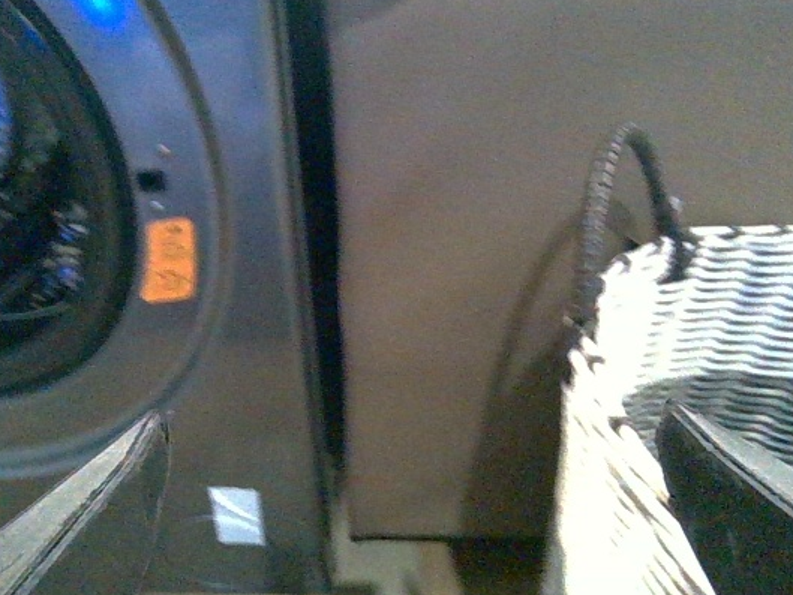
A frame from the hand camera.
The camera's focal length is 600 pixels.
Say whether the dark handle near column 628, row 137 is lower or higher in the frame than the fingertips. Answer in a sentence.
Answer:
In the frame, the dark handle near column 628, row 137 appears higher than the fingertips.
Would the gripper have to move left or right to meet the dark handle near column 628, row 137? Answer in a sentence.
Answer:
To bring the tool in line with the dark handle near column 628, row 137, nudge it right.
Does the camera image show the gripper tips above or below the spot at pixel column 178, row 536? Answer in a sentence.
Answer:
The gripper tips appear above the spot at pixel column 178, row 536 in the camera image.
